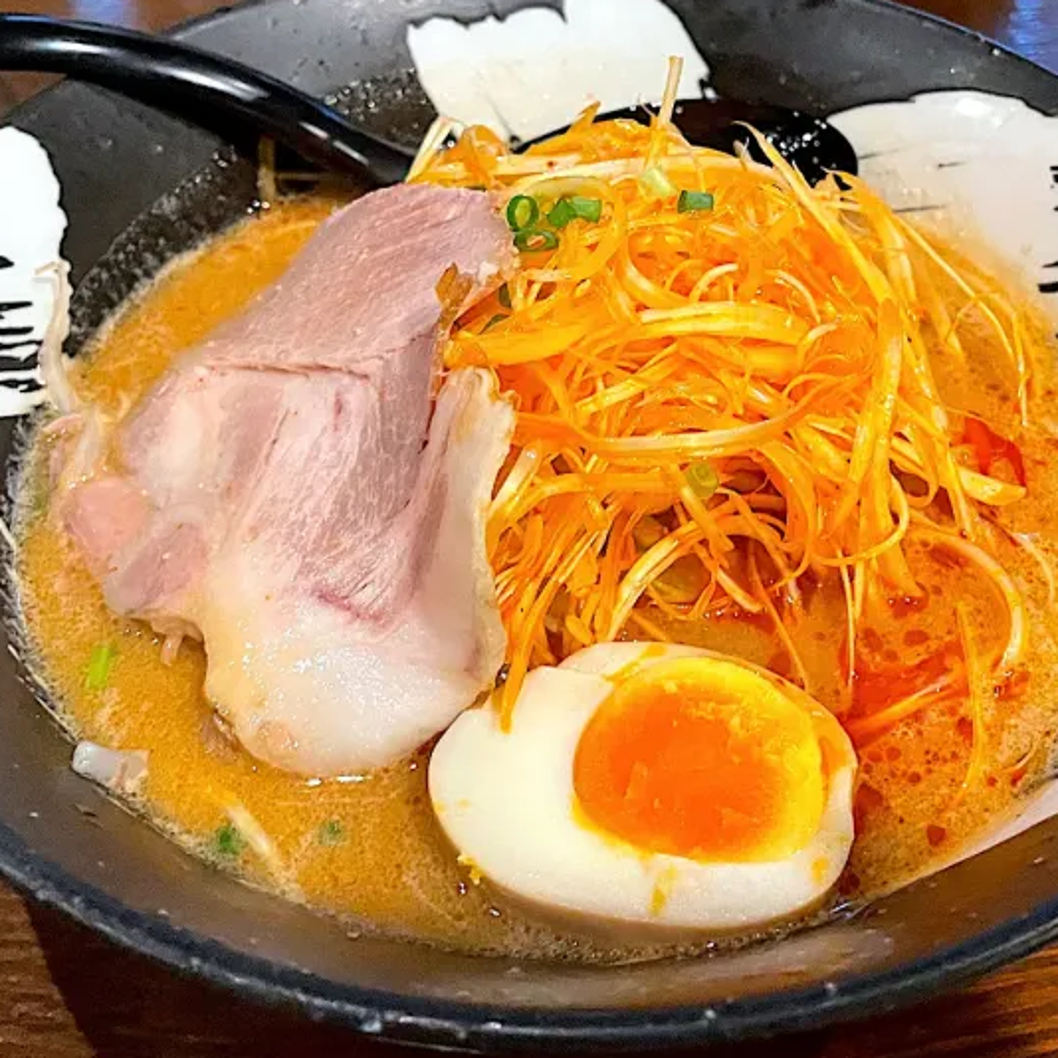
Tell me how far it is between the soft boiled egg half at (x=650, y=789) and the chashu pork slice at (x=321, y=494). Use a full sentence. The 3D distance between the soft boiled egg half at (x=650, y=789) and the chashu pork slice at (x=321, y=494) comes to 69 mm.
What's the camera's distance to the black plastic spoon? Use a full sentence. In this image, the depth of the black plastic spoon is roughly 336 mm.
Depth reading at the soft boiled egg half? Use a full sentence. Looking through the camera, the soft boiled egg half is about 254 mm away.
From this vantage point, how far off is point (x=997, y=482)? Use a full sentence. The distance from the camera to point (x=997, y=482) is 300 mm.
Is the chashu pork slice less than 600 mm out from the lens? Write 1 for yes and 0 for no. 1
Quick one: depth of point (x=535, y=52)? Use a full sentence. From the viewpoint of this photo, point (x=535, y=52) is 356 mm away.
